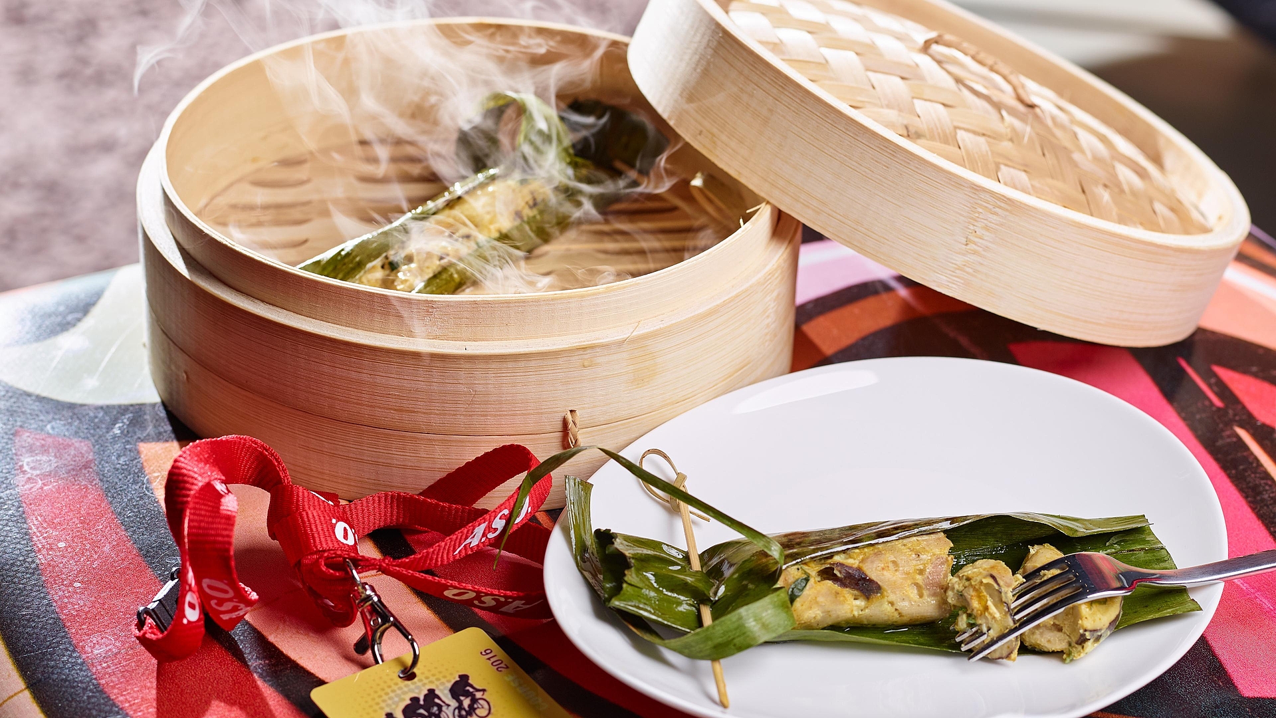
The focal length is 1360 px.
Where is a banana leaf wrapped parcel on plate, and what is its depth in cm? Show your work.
Position in the image: (861, 578)
Endpoints: (581, 572), (1198, 608)
Size in pixels = √((1198 - 581)² + (608 - 572)²) = 618 px
Physical size ≈ 22.5 cm
Depth = focal length × physical size / size in pixels = 1360 × 22.5 / 618 = 49.5 cm
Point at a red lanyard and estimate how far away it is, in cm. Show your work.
Position in the image: (335, 536)
Endpoints: (177, 547), (545, 528)
Size in pixels = √((545 - 177)² + (547 - 528)²) = 368 px
Physical size ≈ 13.8 cm
Depth = focal length × physical size / size in pixels = 1360 × 13.8 / 368 = 51.0 cm
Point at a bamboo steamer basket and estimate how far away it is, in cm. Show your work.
Position in the image: (429, 346)
Endpoints: (148, 270), (791, 342)
Size in pixels = √((791 - 148)² + (342 - 270)²) = 647 px
Physical size ≈ 26.5 cm
Depth = focal length × physical size / size in pixels = 1360 × 26.5 / 647 = 55.7 cm
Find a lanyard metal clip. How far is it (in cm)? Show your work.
Position in the image: (378, 623)
Endpoints: (346, 560), (410, 679)
Size in pixels = √((410 - 346)² + (679 - 560)²) = 135 px
Physical size ≈ 4.9 cm
Depth = focal length × physical size / size in pixels = 1360 × 4.9 / 135 = 49.4 cm
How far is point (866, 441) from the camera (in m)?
0.590
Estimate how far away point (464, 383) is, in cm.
53.0
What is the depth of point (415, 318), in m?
0.523
